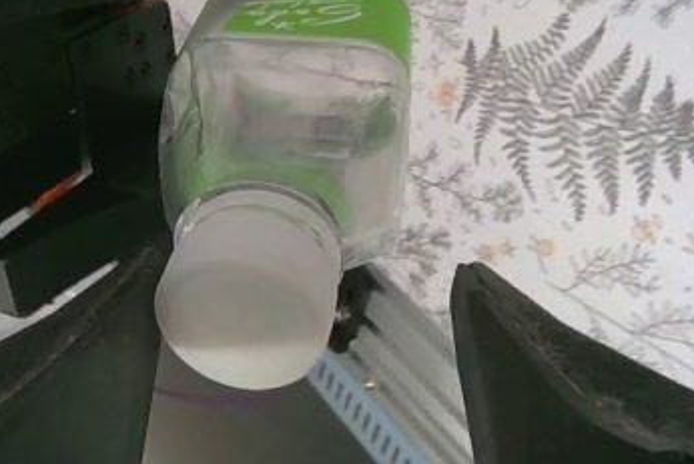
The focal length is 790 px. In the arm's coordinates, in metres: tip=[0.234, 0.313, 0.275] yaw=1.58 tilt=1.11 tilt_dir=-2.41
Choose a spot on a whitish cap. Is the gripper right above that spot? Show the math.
Whitish cap: pixel (247, 316)
Where the gripper would land: (307, 273)
Offset right in the picture ≈ 0.006 m (measured parallel to the ground, though from here the point appears left of the landing spot)
Offset up in the picture ≈ -0.004 m
Picture right, in the arm's axes = (cos(yaw), sin(yaw)) = (cos(1.58), sin(1.58)) = (-0.009, 1.000)
Picture up, in the arm's axes = (-sin(yaw), cos(yaw)) = (-1.000, -0.009)
Move = offset right * picture right + offset up * picture up = 0.006 * (-0.009, 1.000) + (-0.004) * (-1.000, -0.009) = (0.004, 0.006) m
Target = tip + move = (0.234, 0.313) + (0.004, 0.006) = (0.238, 0.319) m
Distance to move = sqrt(0.004^2 + 0.006^2) = 0.007 m
Lined up (within 0.02 m)? 0.007 < 0.02, so yes
